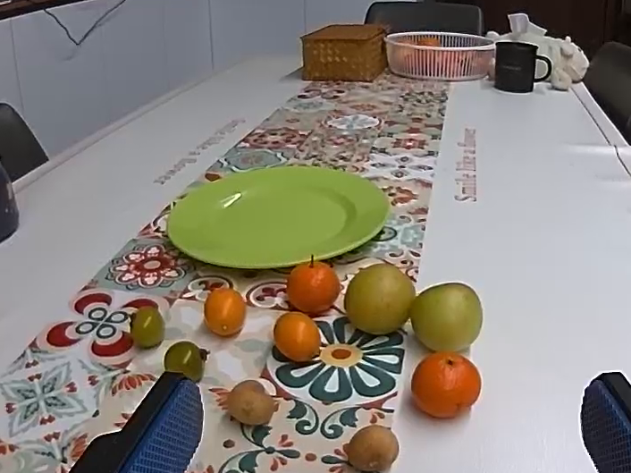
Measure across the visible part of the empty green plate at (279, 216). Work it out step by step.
True span ≈ 22.4 cm
Edge pixels: (165, 217), (390, 217)
Span in the image = 390 - 165 = 225 px
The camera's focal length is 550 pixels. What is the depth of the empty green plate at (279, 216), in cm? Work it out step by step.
Distance = focal length × true span / span in the image = 550 × 22.4 / 225 = 54.8 cm
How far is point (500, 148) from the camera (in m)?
0.771
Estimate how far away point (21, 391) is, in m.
0.316
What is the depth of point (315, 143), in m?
0.780
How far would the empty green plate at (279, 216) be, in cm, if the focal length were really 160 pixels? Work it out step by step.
Distance = focal length × true span / span in the image = 160 × 22.4 / 225 = 15.9 cm
